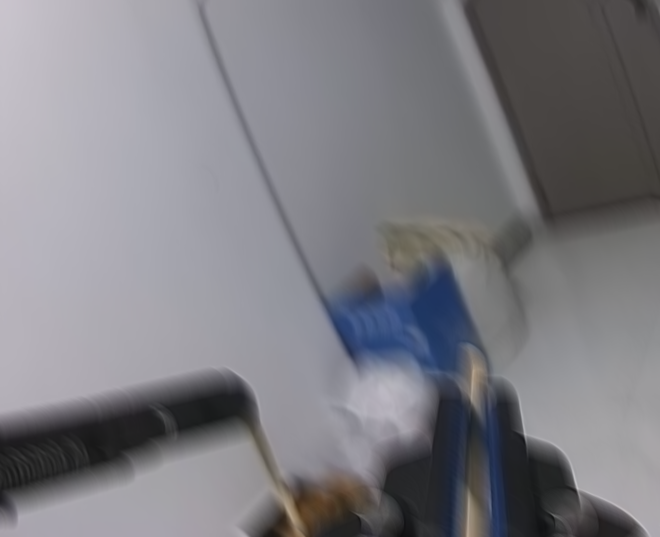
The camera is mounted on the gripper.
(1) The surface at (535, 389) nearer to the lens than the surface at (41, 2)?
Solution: no
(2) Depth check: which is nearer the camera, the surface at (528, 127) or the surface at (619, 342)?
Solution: the surface at (619, 342)
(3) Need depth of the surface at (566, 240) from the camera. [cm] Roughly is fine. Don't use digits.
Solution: two hundred thirty centimetres
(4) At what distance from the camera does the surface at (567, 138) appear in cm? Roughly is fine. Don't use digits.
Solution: two hundred thirty-one centimetres
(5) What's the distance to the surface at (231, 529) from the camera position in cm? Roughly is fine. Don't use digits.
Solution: one hundred twenty-two centimetres
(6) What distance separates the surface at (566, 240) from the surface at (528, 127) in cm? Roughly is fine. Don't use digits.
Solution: fifty-seven centimetres
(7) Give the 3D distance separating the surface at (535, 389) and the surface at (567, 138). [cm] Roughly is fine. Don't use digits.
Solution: one hundred forty-three centimetres
